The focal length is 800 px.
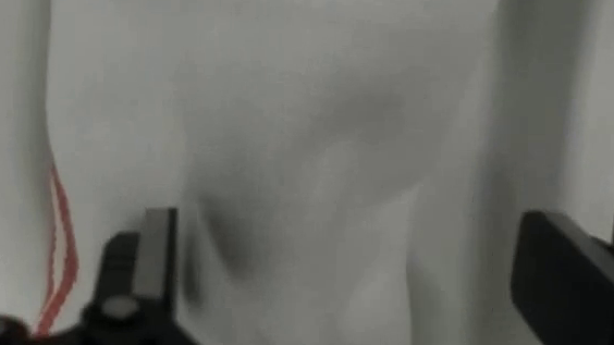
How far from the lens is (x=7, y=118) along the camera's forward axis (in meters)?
0.203

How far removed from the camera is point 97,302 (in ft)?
0.392

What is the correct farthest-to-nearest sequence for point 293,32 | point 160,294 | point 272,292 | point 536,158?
point 536,158 > point 272,292 > point 293,32 > point 160,294

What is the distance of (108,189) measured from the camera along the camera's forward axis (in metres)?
0.171

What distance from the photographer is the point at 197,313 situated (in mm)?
176

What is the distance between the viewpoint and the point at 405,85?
0.540ft

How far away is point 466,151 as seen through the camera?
0.691ft

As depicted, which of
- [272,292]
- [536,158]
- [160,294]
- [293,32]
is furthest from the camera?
[536,158]

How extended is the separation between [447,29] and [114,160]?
7.3 cm

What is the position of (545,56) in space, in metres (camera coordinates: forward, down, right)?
(0.196, -0.027, 0.055)

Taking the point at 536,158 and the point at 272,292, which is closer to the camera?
the point at 272,292

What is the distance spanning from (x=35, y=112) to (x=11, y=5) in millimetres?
28

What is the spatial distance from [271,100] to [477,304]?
0.095m

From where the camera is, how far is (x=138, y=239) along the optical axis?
0.145m

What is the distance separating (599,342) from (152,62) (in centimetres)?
9.7

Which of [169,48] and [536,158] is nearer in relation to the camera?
[169,48]

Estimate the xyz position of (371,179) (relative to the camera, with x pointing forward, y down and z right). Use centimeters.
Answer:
(17.5, 0.1, 1.3)

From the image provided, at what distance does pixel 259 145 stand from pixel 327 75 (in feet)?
0.064

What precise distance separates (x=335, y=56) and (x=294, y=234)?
3.9 centimetres

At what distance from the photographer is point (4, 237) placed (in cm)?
21.1

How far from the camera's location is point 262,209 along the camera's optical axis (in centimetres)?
16.7

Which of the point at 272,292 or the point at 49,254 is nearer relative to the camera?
the point at 272,292

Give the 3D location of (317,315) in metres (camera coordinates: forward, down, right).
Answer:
(0.182, 0.032, 0.002)
